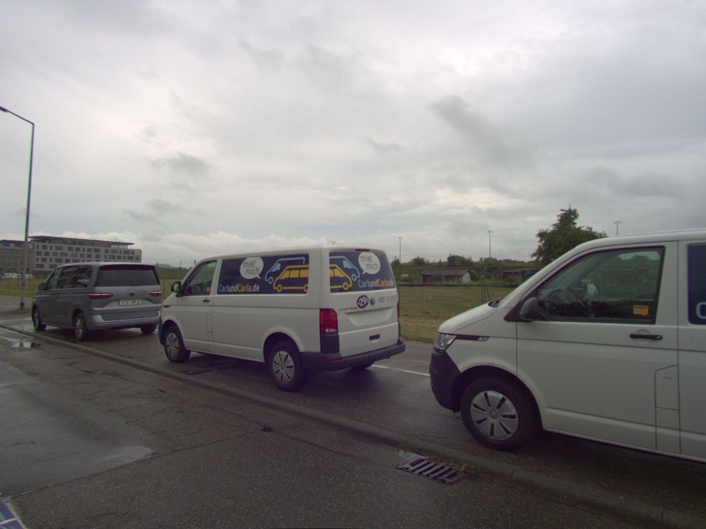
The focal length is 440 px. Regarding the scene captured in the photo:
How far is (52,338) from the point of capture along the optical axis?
34.2 ft

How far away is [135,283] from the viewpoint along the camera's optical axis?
1052cm

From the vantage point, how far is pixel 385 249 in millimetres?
6789

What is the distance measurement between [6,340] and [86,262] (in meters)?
2.70

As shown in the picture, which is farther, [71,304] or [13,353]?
[71,304]

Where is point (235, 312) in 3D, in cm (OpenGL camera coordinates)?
(-179, -71, -659)

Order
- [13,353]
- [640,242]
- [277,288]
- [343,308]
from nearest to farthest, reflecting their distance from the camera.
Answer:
1. [640,242]
2. [343,308]
3. [277,288]
4. [13,353]

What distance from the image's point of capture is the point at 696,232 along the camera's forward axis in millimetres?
3389

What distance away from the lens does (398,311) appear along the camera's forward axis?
6.72 m

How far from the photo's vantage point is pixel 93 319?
32.3 feet

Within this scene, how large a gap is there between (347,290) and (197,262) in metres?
3.16

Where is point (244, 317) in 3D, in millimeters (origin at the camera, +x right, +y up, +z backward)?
(-1610, -761, -6408)

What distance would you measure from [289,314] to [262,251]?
1.12 metres

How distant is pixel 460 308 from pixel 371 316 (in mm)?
1420

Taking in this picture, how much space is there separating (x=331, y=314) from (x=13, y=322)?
1395cm

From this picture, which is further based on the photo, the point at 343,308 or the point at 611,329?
the point at 343,308

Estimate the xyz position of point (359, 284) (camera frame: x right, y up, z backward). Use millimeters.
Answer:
(83, -259, -5996)

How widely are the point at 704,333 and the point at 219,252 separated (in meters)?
6.31

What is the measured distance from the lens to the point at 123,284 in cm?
1046

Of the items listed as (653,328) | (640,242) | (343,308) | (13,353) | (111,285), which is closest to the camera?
(653,328)

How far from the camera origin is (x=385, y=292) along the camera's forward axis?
647cm

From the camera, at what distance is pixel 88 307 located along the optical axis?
9933 mm

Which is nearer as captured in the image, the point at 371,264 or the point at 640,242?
the point at 640,242
